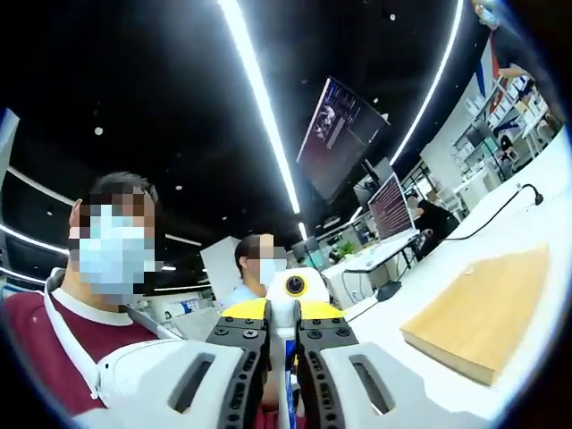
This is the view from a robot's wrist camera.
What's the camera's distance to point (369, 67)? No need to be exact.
190 centimetres

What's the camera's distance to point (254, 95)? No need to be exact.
165 centimetres

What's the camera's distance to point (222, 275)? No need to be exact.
449 centimetres

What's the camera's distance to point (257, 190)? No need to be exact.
364 centimetres

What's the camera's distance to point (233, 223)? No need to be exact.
441 centimetres

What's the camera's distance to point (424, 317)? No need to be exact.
20 centimetres

